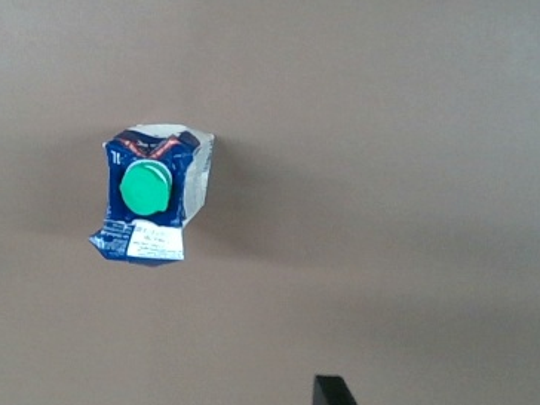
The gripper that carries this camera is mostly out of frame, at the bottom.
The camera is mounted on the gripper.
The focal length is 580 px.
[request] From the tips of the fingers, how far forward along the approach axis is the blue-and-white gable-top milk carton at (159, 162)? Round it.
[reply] 20 centimetres
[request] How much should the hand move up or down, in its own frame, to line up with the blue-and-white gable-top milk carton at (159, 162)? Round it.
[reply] up: 5 centimetres
